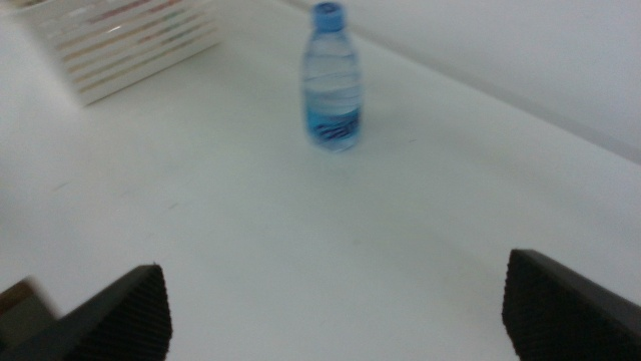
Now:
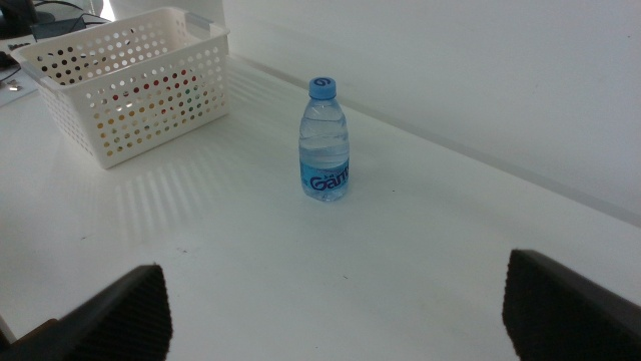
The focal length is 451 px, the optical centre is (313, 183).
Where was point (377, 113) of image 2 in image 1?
[392, 45]
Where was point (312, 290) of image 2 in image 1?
[317, 256]
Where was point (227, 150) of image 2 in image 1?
[221, 87]
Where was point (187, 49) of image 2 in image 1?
out of view
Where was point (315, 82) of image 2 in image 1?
[322, 8]
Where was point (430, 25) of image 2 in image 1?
out of view
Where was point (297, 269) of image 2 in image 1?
[300, 231]
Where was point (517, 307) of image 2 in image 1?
on the gripper
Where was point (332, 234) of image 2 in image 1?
[339, 190]
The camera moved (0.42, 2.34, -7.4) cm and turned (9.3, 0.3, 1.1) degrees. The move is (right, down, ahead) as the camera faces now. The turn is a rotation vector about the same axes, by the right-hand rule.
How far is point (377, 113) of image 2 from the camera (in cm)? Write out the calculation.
Same point in image 1: (392, 45)
Lens distortion: small
Without the rotation = (392, 45) rotated by (-9.3, -0.3, -1.1) degrees = (385, 121)
Shift in x = 385 - 377 = 8 px, too small to triangulate
Estimated depth ~ 82.3 cm
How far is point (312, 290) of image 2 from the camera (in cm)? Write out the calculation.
Same point in image 1: (317, 256)
Lens distortion: small
Without the rotation = (317, 256) rotated by (-9.3, -0.3, -1.1) degrees = (317, 334)
Shift in y = 334 - 290 = 44 px
Pixels from centre = 334 - 183 = 151 px
Depth = (focal length * move down - pixels from centre * move ahead) / shift = (451 * 2.34 - 151 * (-7.4)) / 44 = (1055.34 - (-1117.4)) / 44 = 2172.74 / 44 = 49.4 cm
